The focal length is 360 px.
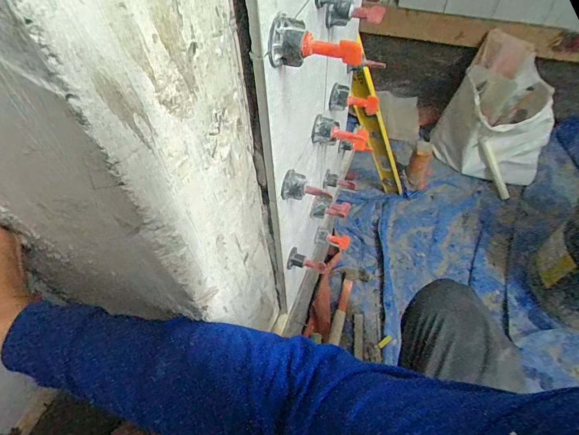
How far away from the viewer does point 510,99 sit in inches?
45.61

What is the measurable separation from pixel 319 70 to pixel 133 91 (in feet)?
0.806

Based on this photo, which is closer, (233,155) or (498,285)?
(233,155)

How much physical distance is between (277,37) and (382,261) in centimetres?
95.7

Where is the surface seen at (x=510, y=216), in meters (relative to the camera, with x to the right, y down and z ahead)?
(0.739, -0.002, 1.193)

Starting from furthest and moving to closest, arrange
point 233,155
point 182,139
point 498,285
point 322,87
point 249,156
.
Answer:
point 498,285 → point 322,87 → point 249,156 → point 233,155 → point 182,139

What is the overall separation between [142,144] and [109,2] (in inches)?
2.33

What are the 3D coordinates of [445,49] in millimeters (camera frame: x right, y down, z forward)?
(548, -592, 1256)

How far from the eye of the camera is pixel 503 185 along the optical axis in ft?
4.183

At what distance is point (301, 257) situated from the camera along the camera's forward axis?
19.16 inches

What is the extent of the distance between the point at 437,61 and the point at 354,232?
2.370 feet

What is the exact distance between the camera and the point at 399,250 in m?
1.138

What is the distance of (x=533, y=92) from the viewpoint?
3.713 feet

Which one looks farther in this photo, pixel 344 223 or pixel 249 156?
pixel 344 223

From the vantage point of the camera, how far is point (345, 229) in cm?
114.7

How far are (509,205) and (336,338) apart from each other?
2.566 feet

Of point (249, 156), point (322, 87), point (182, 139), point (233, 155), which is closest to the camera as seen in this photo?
point (182, 139)

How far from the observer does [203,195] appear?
243 mm

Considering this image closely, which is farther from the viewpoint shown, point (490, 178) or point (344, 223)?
point (490, 178)

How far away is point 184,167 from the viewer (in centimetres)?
21.1

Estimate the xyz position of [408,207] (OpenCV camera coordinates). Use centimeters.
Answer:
(40.9, -3.3, 122.7)

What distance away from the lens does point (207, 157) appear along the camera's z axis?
23.4 cm

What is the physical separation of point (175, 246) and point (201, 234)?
0.094ft
